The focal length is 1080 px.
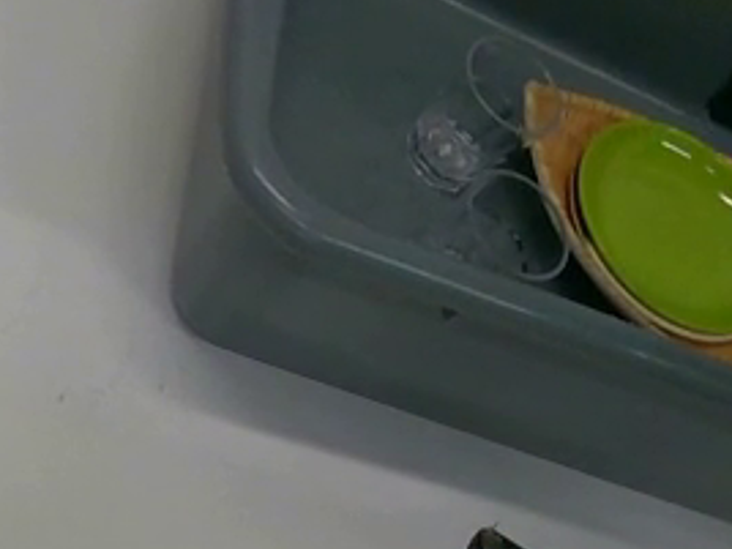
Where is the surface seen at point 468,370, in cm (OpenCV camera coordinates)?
(4.6, 4.4, 50.1)

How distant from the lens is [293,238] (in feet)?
1.295

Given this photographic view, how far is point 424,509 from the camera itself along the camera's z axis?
54.2cm

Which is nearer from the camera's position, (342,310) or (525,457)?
(342,310)

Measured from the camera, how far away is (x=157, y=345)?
0.506 m

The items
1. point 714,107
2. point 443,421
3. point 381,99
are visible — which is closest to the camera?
point 714,107

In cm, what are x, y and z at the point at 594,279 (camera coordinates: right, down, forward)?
(12.5, 0.5, 63.1)

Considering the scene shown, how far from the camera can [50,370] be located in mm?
469

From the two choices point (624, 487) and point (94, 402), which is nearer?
point (94, 402)

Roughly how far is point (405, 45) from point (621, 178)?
0.157m

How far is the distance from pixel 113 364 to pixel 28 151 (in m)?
0.117

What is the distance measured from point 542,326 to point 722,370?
9.1 cm

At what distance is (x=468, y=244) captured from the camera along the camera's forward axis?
25.37 inches

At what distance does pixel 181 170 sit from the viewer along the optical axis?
1.849ft

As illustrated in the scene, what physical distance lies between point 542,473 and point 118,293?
0.251 meters

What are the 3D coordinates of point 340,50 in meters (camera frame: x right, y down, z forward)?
(-0.017, -0.131, 0.667)

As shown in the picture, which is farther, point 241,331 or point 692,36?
point 692,36

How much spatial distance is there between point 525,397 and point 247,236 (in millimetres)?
175

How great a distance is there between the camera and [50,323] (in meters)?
0.481

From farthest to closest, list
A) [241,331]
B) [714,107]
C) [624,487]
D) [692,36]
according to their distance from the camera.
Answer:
[692,36] → [624,487] → [241,331] → [714,107]

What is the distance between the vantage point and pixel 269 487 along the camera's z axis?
1.643 feet

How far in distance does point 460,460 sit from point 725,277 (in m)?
0.235

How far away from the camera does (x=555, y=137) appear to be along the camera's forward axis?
2.252ft
